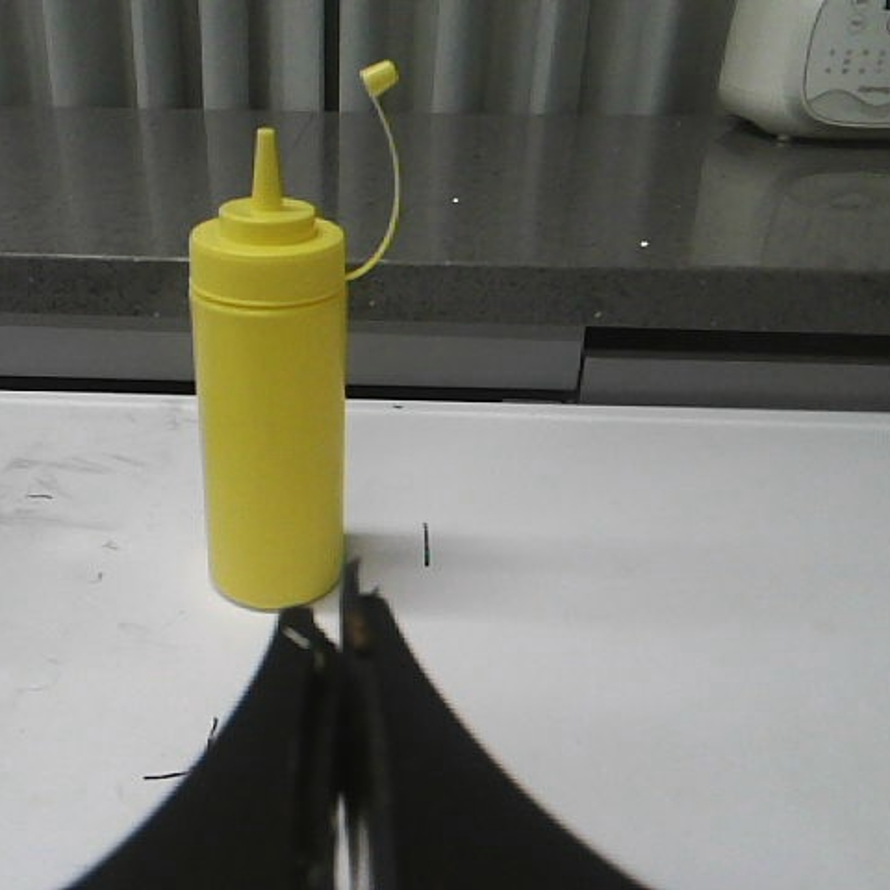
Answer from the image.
Operator: How long is the seasoning bottle, as best you can tell? Reply in plain English.
Robot: The estimate for the length of the seasoning bottle is 7.9 in.
Operator: Please tell me the depth of the white appliance as seen from the camera. Reply in plain English.
Robot: From the viewpoint of this photo, the white appliance is 32.5 in away.
Operator: I'm about to grab the seasoning bottle. How wide is it? Reply in plain English.
Robot: Edge to edge, the seasoning bottle spans 2.3 in.
Operator: How far into the scene is the seasoning bottle, counting from the camera? Reply in plain English.
Robot: The depth at the seasoning bottle is 14.2 in.
